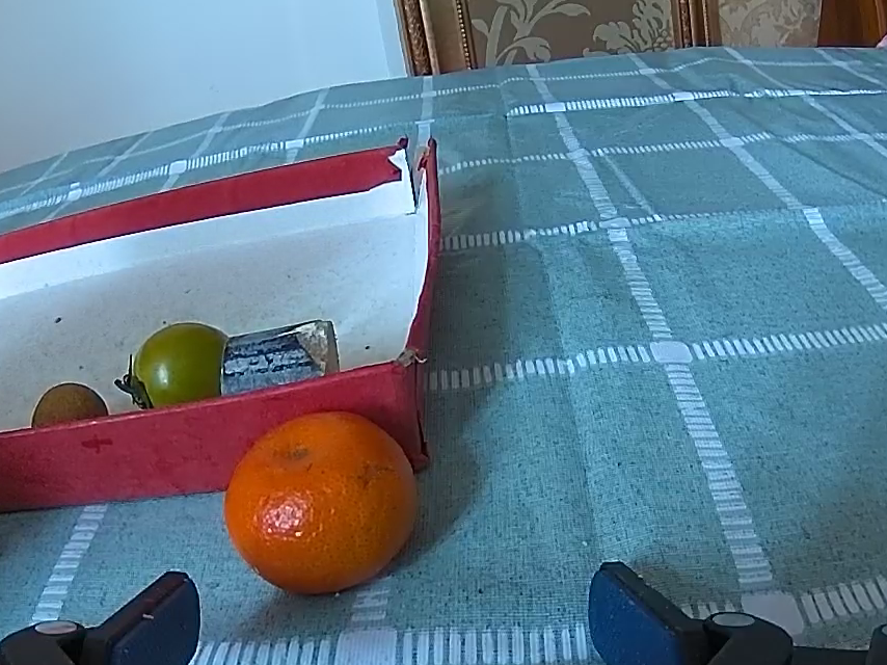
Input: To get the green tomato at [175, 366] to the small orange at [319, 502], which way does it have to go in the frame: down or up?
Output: down
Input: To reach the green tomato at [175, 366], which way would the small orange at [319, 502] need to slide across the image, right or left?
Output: left
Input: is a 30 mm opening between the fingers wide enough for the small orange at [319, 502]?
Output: No
